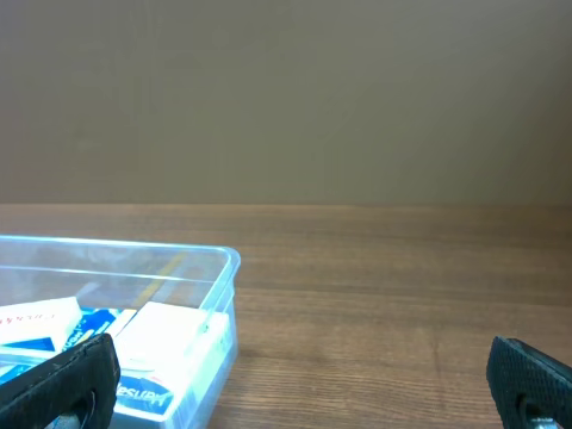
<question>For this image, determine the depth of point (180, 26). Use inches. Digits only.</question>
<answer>21.3</answer>
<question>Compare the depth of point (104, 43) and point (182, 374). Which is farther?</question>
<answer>point (104, 43)</answer>
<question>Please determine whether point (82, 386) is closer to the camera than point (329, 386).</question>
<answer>yes</answer>
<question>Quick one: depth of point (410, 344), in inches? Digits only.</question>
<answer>13.6</answer>
